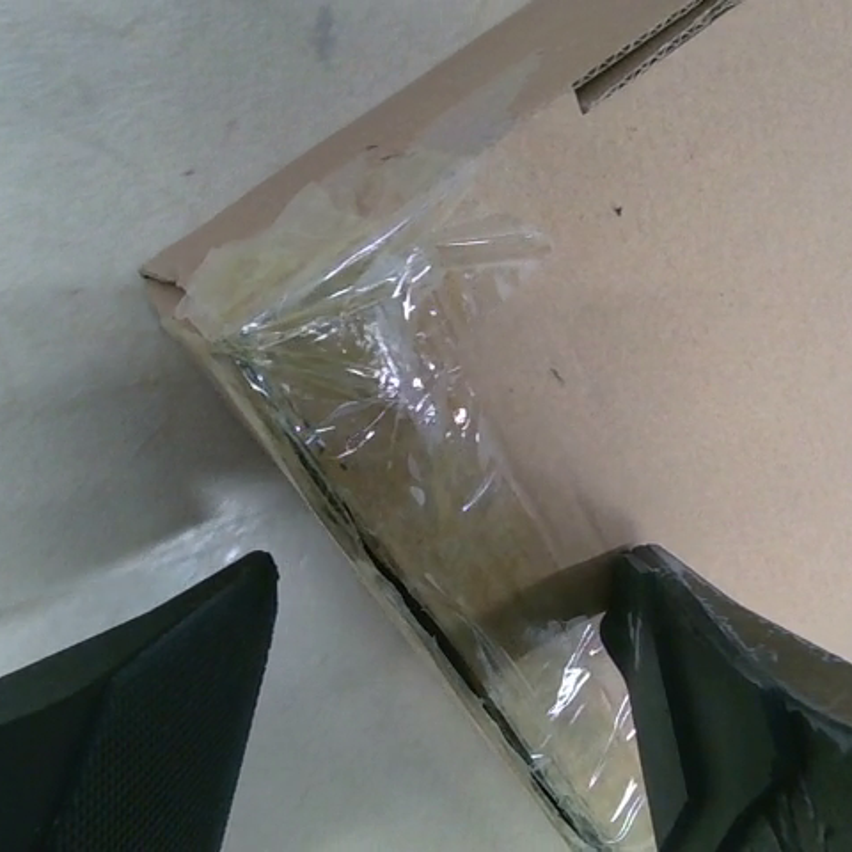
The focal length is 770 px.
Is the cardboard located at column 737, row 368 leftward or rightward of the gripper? Should be right.
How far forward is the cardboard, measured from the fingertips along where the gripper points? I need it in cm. About 3.0 cm, forward only.
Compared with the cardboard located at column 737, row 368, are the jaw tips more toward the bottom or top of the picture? The jaw tips are closer to the bottom edge than the cardboard located at column 737, row 368.
